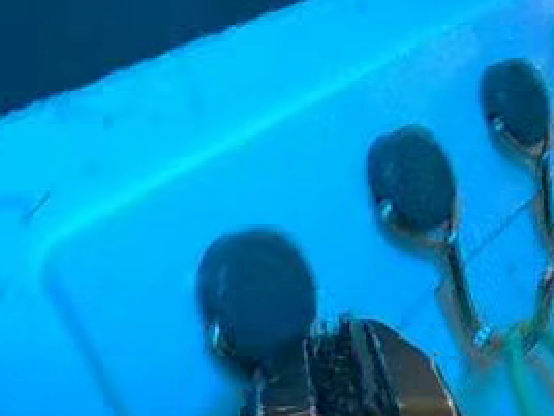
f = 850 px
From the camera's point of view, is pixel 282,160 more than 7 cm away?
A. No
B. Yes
B. Yes
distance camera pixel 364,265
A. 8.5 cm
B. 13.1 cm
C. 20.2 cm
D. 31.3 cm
B. 13.1 cm
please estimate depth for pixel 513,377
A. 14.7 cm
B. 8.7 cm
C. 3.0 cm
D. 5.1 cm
A. 14.7 cm
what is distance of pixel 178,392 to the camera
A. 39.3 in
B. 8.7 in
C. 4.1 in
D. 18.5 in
C. 4.1 in
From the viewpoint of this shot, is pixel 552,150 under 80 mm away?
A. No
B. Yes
A. No
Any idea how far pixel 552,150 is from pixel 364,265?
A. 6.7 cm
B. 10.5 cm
A. 6.7 cm
